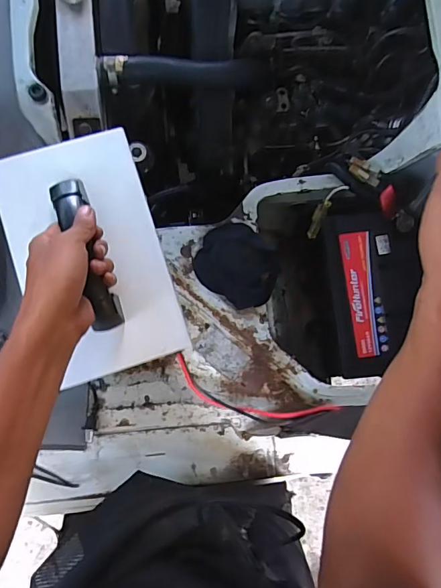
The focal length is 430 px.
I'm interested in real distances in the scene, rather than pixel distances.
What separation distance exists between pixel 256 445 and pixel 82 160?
0.48 meters

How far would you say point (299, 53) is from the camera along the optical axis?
0.79 m

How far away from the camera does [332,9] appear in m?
0.79

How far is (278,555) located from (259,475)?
219 millimetres

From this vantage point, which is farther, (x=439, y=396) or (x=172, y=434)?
(x=172, y=434)

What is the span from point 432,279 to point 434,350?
50 mm

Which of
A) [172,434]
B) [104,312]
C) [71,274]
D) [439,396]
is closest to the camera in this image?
[439,396]

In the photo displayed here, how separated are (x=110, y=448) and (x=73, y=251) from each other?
1.315ft

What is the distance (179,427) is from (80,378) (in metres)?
0.26

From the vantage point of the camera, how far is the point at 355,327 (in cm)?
70.3

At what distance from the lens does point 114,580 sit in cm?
40.8

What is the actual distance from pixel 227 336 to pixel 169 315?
0.26m

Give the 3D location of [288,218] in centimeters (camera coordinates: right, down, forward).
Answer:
(13.3, -14.8, 84.5)

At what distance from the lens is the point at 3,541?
1.067 ft

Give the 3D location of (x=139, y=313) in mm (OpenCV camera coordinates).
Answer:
(-92, 22, 487)

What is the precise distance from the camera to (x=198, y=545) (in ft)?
1.37

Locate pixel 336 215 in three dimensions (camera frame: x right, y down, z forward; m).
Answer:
(0.200, -0.135, 0.744)

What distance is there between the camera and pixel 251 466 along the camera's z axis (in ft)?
2.26

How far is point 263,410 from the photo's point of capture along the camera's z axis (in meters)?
0.69

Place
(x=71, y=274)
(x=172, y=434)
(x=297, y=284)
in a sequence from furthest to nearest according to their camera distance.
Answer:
(x=297, y=284) → (x=172, y=434) → (x=71, y=274)

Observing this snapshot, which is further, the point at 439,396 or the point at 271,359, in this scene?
the point at 271,359

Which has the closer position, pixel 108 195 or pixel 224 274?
pixel 108 195

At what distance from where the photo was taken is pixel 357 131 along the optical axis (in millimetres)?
756
